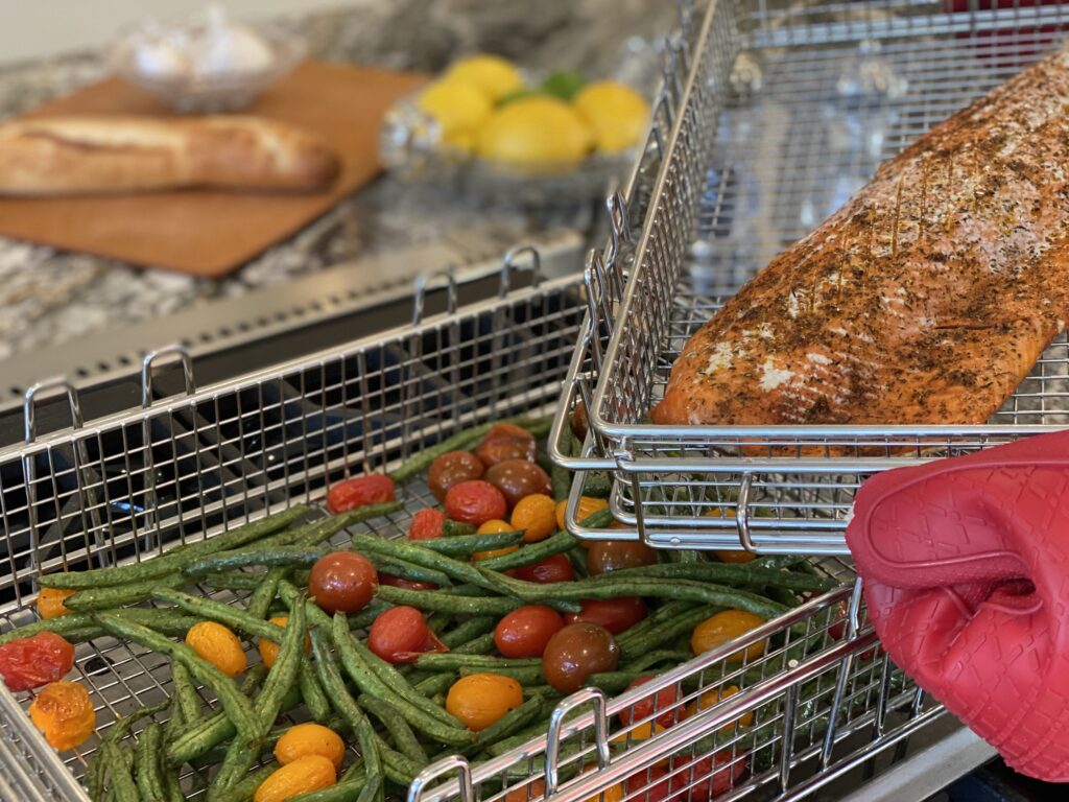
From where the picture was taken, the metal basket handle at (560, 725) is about 58.5 cm away.
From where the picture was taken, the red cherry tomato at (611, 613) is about 71.9 cm away.
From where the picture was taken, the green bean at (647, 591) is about 71.3 cm away.
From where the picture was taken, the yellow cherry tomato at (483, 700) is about 67.7 cm away.
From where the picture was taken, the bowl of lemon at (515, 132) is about 120.0 cm away.
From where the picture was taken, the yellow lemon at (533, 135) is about 119.5 cm away.
